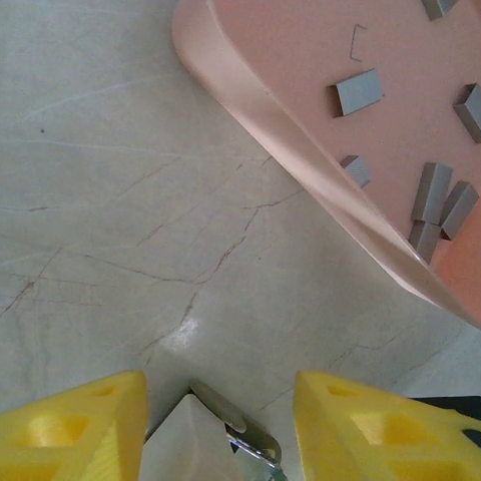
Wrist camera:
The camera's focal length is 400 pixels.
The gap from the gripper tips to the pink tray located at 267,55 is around 11.2 centimeters.
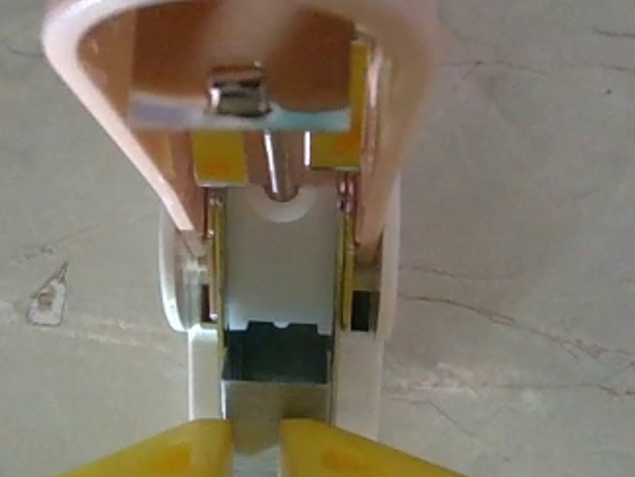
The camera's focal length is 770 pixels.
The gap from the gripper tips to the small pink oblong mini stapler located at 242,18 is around 6.1 centimeters.
